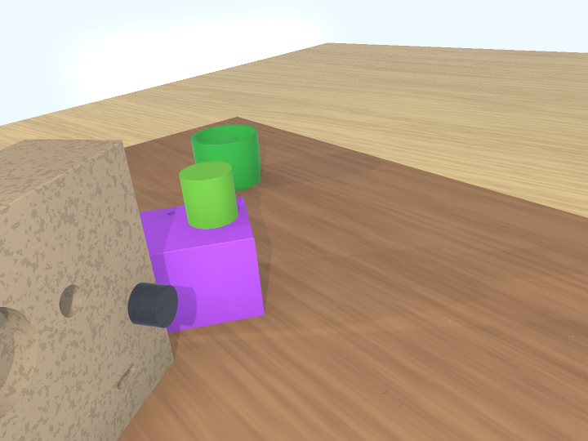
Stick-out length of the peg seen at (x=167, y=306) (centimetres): 1.4 centimetres
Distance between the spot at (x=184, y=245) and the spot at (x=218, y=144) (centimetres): 19.1 centimetres
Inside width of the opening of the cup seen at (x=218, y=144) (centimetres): 5.4 centimetres
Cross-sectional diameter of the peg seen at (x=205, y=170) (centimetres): 3.0 centimetres
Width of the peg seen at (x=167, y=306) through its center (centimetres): 1.9 centimetres
